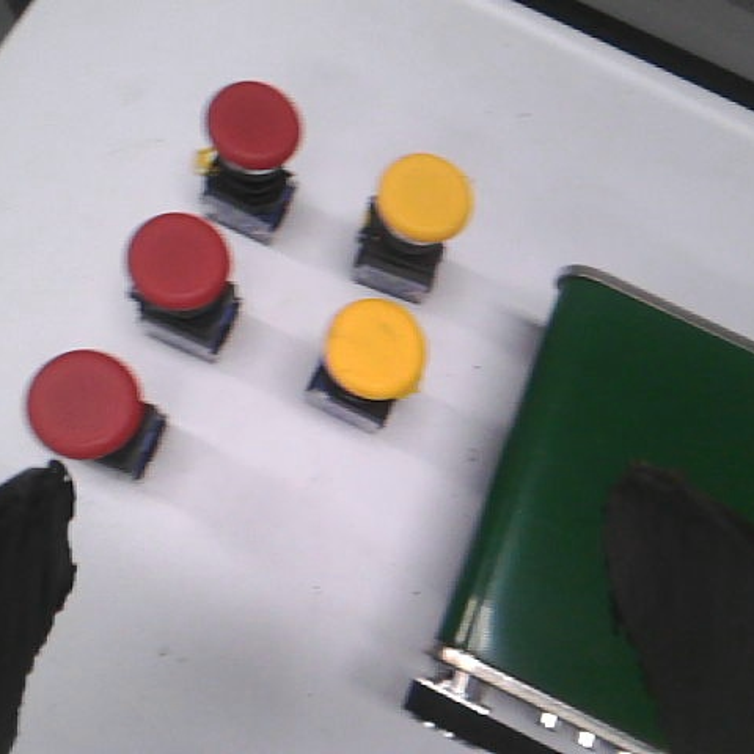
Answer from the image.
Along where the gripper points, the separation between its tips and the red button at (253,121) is 22.0 centimetres.
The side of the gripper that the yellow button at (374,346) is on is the right.
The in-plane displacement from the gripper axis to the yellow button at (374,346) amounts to 1.3 centimetres to the right and 2.8 centimetres down.
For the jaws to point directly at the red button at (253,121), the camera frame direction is up.
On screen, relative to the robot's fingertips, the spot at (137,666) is lower.
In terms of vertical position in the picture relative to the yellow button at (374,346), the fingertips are further down.
